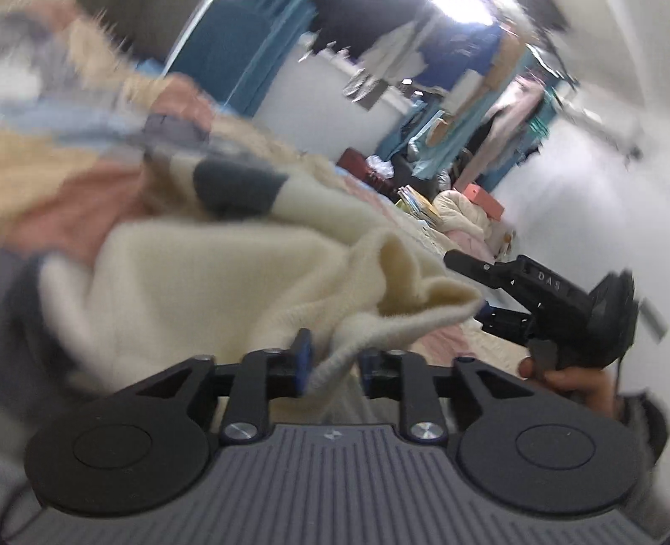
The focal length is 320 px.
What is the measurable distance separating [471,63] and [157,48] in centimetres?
159.8

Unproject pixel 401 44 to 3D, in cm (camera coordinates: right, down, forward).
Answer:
(39.8, -136.4, 151.9)

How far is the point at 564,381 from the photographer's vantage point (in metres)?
0.184

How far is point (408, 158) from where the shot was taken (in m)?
2.399

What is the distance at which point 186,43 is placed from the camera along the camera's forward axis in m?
1.125

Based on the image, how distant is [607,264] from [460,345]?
1.715 m

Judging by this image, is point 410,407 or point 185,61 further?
point 185,61

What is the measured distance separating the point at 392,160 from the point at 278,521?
2646 millimetres

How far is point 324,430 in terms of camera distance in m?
0.062

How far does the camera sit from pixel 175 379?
0.081m

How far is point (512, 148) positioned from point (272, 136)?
64.49 inches

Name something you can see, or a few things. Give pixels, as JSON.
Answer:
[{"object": "cream knit garment", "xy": [216, 269]}]

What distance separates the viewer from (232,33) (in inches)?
45.45

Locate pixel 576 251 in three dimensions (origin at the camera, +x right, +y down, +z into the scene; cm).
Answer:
(165.4, -12.8, 171.4)

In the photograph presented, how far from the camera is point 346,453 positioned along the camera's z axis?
55 mm

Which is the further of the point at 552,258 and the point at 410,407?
the point at 552,258

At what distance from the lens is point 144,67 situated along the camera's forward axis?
2.075 ft
